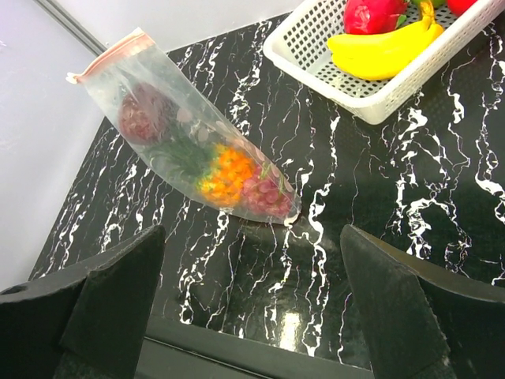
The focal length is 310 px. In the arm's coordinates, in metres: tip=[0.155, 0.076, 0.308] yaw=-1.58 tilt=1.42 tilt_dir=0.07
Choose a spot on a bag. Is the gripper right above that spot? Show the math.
Bag: at (249, 191)
Going straight down, the gripper lands at: (368, 316)
Gap right in the picture ≈ -0.109 m
Gap up in the picture ≈ 0.156 m
Picture right, in the arm's axes = (cos(yaw), sin(yaw)) = (cos(-1.58), sin(-1.58)) = (-0.009, -1.000)
Picture up, in the arm's axes = (-sin(yaw), cos(yaw)) = (1.000, -0.009)
Move = gap right × picture right + gap up × picture up = -0.109 × (-0.009, -1.000) + 0.156 × (1.000, -0.009) = (0.157, 0.108) m
Target = tip + move = (0.155, 0.076) + (0.157, 0.108) = (0.312, 0.184) m
Distance to move = √(0.157² + 0.108²) = 0.191 m
Lined up (within 0.02 m)? 0.191 ≥ 0.02, so no
